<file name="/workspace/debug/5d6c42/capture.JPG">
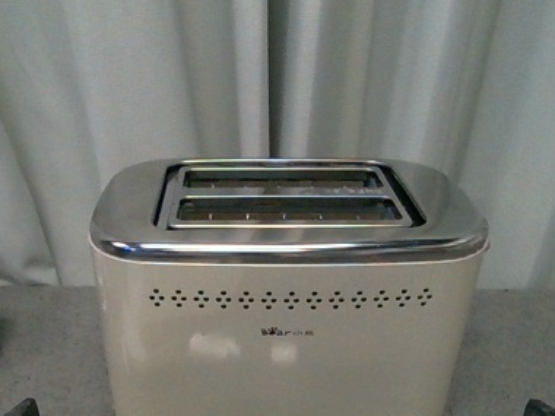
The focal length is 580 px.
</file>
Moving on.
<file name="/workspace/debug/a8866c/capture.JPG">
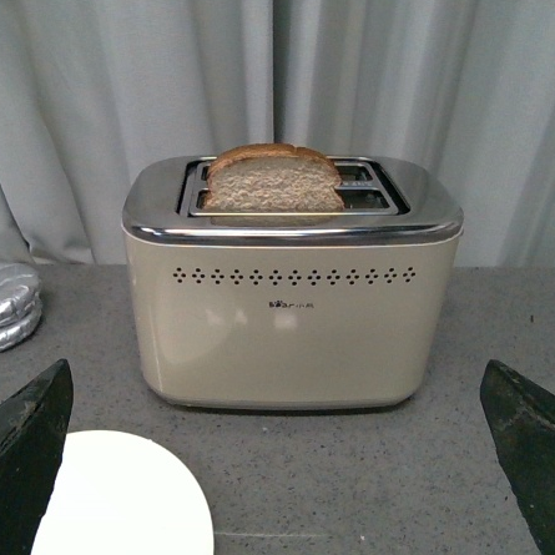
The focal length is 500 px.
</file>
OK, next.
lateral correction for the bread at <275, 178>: right
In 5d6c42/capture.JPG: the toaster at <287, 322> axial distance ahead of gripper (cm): 22
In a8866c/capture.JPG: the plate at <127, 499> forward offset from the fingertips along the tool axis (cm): 15
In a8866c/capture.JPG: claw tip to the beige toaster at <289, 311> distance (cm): 27
